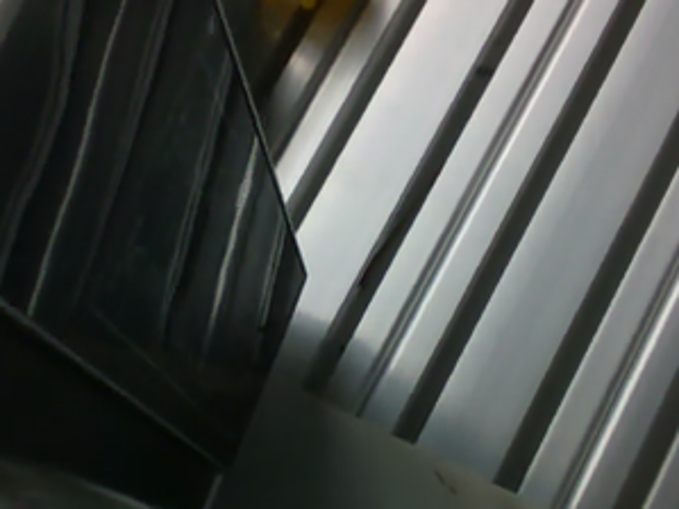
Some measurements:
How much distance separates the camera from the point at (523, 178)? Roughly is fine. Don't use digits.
forty-one centimetres
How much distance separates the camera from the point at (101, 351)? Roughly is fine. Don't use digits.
twenty-one centimetres
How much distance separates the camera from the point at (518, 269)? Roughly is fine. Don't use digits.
forty centimetres
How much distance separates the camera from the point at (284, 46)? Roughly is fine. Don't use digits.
forty-four centimetres
